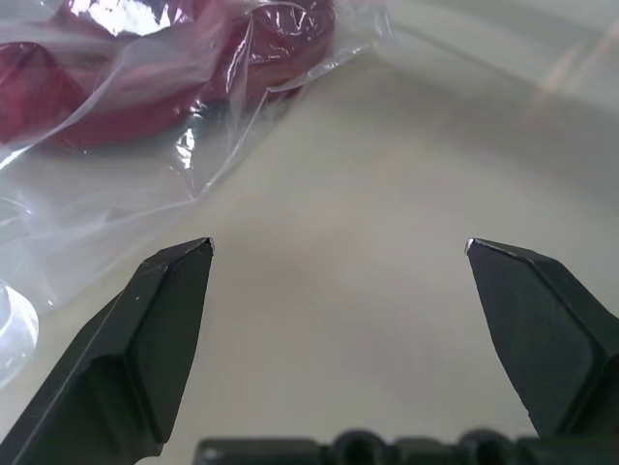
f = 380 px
Question: In this image, which is closer: the spot at pixel [178, 83] or the spot at pixel [280, 131]?
Answer: The nearer one is the spot at pixel [178, 83].

Question: is the spot at pixel [607, 388] closer than 0.09 meters to the camera
Reply YES or NO.
Answer: YES

Question: At what distance from the camera does the spot at pixel [528, 288] appear?
Answer: I'd say 0.077 meters.

Question: Given the spot at pixel [2, 242] and the spot at pixel [476, 22], return the one farther from the camera.
Answer: I think the spot at pixel [476, 22].

Question: Tell me if the spot at pixel [224, 118] is beyond 0.3 meters from the camera. Reply YES or NO.
Answer: NO

